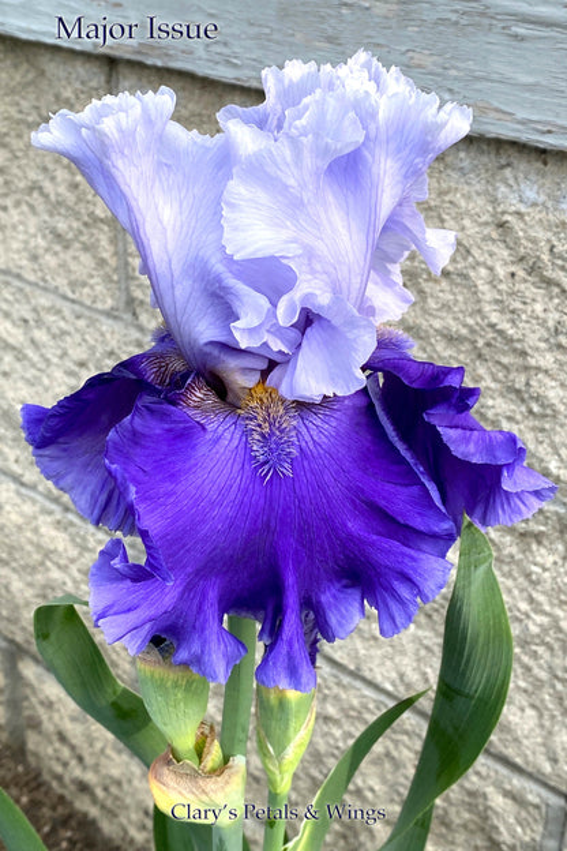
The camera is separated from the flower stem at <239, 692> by 42.0 centimeters.
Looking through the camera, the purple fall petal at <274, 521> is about 37.2 centimeters away.
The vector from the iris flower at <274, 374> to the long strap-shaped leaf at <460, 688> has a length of 11.1 centimeters.
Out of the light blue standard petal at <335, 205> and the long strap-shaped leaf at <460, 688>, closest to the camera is the light blue standard petal.
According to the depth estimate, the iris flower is 39.0 centimeters from the camera.
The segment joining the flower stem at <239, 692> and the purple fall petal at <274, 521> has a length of 7.2 centimeters.
